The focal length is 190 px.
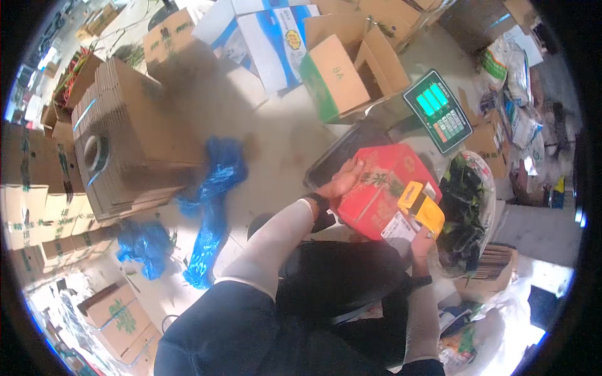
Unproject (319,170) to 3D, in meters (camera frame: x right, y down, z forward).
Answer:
(0.084, -0.023, 0.625)

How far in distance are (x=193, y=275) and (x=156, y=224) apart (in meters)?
0.27

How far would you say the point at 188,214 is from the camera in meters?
0.68

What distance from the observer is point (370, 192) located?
42.2 cm

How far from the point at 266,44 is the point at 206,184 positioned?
57.9cm

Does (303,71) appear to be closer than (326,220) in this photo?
No

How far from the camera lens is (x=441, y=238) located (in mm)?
553

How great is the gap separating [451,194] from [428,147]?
0.27m

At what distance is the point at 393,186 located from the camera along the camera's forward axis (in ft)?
1.33

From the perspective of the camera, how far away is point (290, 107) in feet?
2.47

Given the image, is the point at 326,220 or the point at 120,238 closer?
the point at 326,220

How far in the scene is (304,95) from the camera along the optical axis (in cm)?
76.4

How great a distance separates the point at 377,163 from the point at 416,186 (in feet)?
0.46

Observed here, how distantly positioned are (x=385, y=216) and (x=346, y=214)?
0.323ft

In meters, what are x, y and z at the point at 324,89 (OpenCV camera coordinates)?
(0.100, -0.291, 0.590)

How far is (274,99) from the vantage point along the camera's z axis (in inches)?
29.54

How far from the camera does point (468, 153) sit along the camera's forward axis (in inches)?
23.28

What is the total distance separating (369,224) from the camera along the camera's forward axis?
40.9cm

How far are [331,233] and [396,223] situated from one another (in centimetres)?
34.8

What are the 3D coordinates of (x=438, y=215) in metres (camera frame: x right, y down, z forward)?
(0.333, 0.087, 0.347)

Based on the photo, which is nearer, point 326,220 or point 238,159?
point 326,220
